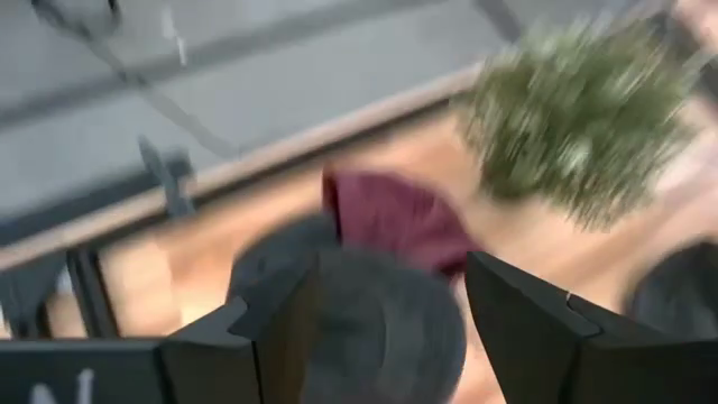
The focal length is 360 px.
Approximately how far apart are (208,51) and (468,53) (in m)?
1.179

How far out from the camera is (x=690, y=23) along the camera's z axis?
59.5cm

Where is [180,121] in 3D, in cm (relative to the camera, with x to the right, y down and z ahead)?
(-71.2, -32.7, 141.3)

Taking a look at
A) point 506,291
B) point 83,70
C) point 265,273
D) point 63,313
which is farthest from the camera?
point 83,70

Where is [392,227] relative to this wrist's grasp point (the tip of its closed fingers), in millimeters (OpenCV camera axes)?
(24, 6, 305)

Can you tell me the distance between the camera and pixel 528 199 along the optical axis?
1.512ft

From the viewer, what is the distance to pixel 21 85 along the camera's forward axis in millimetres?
1382

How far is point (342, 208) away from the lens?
1.227 ft

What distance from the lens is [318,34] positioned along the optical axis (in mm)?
1650

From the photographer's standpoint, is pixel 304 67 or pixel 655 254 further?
pixel 304 67

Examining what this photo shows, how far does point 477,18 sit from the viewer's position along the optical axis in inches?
71.20

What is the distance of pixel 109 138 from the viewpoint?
4.439ft

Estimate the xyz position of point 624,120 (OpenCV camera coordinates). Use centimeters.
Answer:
(20.4, -6.6, 28.0)

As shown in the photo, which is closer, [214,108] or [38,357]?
[38,357]

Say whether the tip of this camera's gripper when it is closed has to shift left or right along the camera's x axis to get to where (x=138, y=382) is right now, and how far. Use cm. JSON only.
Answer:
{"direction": "left", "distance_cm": 3.3}

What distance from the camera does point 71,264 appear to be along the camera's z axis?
1.189 ft

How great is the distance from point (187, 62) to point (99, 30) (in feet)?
1.317

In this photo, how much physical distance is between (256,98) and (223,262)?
4.062 ft

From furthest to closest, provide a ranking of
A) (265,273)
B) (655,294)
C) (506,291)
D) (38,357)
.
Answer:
(655,294)
(265,273)
(506,291)
(38,357)

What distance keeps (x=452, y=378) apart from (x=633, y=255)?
0.300 metres

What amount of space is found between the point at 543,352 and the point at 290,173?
0.395 metres

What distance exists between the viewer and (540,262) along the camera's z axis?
43.3 cm

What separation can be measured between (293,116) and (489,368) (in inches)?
50.78

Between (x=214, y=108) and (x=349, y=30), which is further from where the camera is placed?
(x=349, y=30)

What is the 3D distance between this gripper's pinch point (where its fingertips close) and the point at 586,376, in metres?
0.058

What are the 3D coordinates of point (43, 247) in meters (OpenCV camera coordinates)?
(-0.323, 0.043, 0.363)

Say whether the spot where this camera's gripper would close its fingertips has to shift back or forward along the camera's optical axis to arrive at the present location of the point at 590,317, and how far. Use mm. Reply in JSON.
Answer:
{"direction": "back", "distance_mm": 44}
